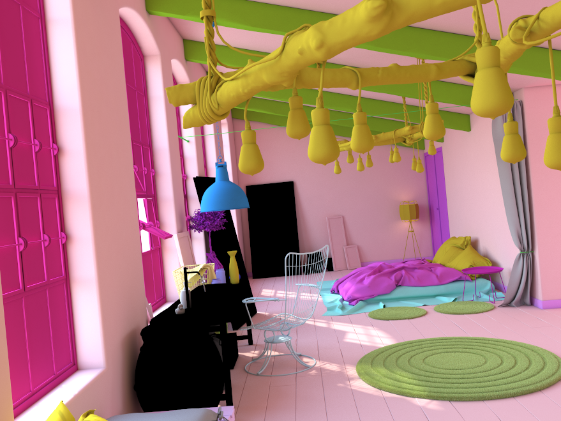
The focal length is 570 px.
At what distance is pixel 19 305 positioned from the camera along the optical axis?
3207 millimetres

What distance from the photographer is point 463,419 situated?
13.8 feet

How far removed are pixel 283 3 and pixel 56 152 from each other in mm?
3043

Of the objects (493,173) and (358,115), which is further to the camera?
(493,173)

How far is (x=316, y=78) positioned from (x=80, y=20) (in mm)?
2360

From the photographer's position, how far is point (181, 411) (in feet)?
11.7

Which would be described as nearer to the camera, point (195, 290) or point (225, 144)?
point (195, 290)

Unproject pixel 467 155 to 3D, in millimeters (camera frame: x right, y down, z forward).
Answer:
(3346, -983, 10119)

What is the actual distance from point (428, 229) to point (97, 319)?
35.3 feet

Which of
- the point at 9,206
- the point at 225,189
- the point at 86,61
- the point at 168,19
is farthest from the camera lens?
the point at 168,19

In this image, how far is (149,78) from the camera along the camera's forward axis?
6.43m

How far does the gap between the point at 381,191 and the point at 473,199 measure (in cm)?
365

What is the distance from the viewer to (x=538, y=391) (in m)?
4.61

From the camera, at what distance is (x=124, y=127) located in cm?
478

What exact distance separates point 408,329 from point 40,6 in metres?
5.40

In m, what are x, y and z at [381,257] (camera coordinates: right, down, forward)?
(2.41, 1.11, 13.55)

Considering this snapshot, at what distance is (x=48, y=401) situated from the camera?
10.7 ft

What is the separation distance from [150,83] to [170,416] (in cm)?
411

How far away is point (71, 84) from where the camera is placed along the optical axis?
3847 mm

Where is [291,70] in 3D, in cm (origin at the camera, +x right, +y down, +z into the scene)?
(4, -45, 182)

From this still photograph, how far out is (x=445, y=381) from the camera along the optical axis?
16.1ft

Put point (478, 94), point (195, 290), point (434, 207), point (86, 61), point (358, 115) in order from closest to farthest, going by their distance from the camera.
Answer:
point (478, 94), point (358, 115), point (86, 61), point (195, 290), point (434, 207)

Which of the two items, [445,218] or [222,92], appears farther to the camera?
[445,218]
